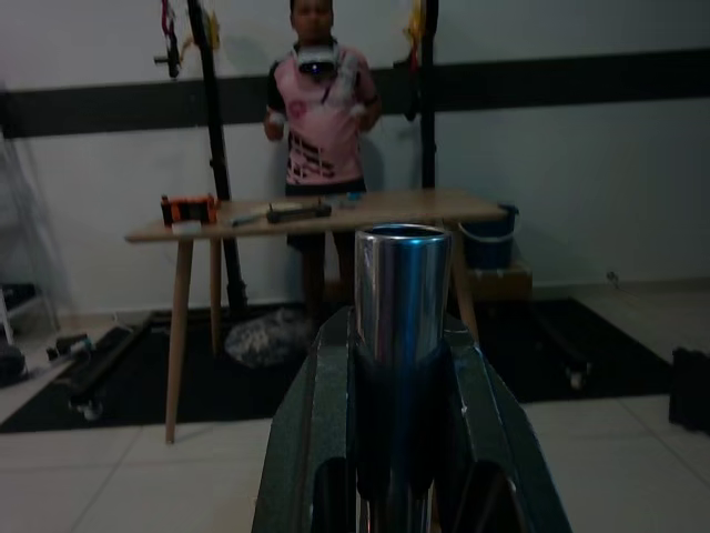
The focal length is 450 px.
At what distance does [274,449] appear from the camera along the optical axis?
69 millimetres

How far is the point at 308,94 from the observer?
5.498 feet

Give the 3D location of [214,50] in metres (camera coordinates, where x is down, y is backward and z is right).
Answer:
(-0.927, -1.923, -0.615)

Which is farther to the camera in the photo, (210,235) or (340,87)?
(340,87)

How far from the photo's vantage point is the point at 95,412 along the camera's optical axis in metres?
1.533

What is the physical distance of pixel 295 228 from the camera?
1236mm

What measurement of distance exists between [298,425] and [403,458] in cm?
2.4

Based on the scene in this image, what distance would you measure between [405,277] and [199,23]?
6.388 ft

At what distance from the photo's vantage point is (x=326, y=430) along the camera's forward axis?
6.6 cm

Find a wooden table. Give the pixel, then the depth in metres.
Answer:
(312, 225), 1.236 metres

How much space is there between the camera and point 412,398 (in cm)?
7.8

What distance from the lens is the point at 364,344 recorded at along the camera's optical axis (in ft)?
0.259

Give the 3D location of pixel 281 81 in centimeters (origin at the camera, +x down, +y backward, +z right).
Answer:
(-69.9, -169.8, -29.0)

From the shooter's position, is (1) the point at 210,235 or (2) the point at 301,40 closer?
(1) the point at 210,235

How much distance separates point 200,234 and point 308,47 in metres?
0.847

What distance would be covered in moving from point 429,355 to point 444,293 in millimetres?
11

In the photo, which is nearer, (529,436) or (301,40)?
(529,436)

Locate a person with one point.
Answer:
[321, 112]

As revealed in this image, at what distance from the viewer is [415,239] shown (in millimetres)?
72
